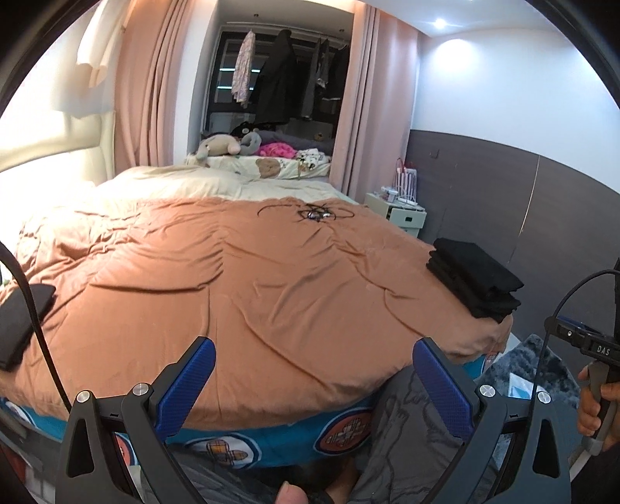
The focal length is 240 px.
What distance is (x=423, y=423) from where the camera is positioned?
25.3 cm

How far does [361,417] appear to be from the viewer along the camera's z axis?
41.2 cm

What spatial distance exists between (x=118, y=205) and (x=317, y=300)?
0.895 metres

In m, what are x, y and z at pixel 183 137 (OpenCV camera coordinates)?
(-0.924, -0.945, 1.333)

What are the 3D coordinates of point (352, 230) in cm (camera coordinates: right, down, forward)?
(15.4, -14.7, 87.6)

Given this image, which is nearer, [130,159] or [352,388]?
[352,388]

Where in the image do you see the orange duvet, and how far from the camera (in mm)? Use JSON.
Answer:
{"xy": [240, 295], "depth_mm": 466}

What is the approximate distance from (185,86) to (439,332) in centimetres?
196.0

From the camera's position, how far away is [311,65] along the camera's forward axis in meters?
1.520

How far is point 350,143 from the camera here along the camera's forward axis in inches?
64.76

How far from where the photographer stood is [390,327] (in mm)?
446

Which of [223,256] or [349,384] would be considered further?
[223,256]

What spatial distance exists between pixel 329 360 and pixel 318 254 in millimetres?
378

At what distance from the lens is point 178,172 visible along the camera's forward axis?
3.727 feet

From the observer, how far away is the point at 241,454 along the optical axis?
0.345m

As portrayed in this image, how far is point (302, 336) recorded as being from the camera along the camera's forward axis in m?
0.393

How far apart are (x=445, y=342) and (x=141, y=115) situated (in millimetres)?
2004

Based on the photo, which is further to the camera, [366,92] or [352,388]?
[366,92]
